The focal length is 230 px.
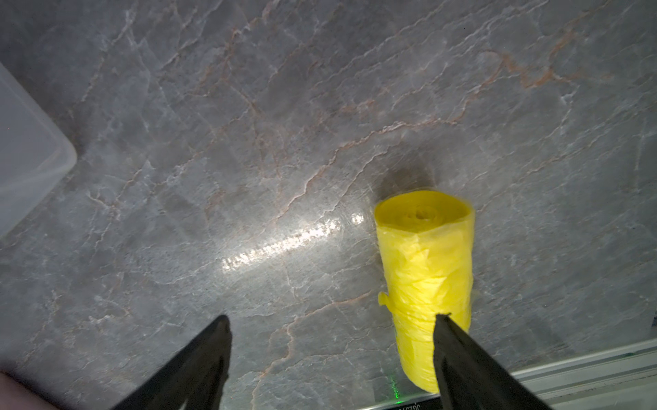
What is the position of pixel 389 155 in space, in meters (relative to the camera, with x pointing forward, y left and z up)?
(0.142, -0.037, 0.026)

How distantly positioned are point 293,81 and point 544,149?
15.7cm

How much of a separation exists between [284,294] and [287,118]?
0.126 metres

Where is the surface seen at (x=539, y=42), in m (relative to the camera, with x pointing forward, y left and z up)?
(0.121, -0.111, 0.078)

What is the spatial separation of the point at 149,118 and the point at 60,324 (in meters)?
0.196

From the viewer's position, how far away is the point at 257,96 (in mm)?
128

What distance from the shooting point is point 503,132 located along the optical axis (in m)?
0.138

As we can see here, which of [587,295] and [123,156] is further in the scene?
[587,295]

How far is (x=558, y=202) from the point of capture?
157 millimetres

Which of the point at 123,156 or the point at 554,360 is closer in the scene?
the point at 123,156

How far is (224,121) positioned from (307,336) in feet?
0.571

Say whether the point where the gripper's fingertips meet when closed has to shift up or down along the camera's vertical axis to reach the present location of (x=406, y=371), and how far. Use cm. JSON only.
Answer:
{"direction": "down", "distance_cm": 6.8}

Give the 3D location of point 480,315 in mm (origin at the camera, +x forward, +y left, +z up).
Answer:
(197, -129, -92)

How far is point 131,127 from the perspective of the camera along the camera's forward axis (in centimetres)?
13.3

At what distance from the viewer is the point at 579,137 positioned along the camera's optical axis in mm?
141

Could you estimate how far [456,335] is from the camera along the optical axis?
0.080m

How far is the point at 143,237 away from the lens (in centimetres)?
16.1

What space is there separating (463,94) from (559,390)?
32.1 centimetres

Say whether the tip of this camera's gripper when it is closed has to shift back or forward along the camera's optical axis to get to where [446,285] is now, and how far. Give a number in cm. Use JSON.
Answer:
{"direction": "forward", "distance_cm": 2.1}

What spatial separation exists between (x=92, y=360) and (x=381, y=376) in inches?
10.62

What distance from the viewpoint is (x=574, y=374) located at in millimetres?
236

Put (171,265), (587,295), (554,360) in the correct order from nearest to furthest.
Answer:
(171,265) < (587,295) < (554,360)

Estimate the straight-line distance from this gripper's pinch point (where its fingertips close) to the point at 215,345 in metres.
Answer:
0.044

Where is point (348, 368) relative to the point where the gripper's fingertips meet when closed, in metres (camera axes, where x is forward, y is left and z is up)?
(0.126, -0.017, -0.100)

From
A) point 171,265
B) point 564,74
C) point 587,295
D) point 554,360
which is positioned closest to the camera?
point 564,74

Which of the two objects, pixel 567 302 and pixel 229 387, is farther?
pixel 229 387

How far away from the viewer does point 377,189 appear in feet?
0.493
